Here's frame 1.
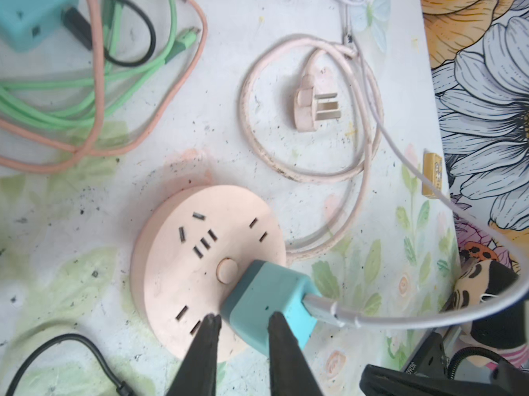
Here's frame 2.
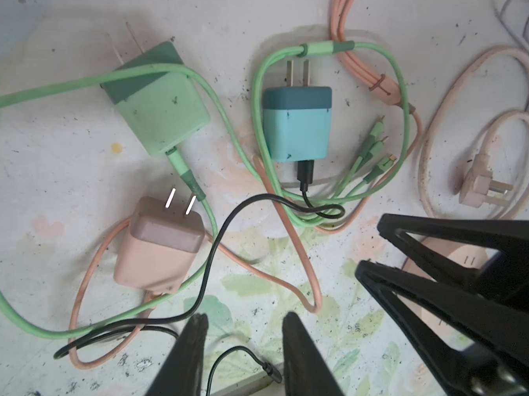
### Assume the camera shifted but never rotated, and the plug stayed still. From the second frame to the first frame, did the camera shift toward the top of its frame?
no

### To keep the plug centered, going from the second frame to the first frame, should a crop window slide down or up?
up

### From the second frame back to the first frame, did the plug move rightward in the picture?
yes

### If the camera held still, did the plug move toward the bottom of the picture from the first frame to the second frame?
yes

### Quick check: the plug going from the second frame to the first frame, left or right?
right

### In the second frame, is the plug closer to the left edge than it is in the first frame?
yes

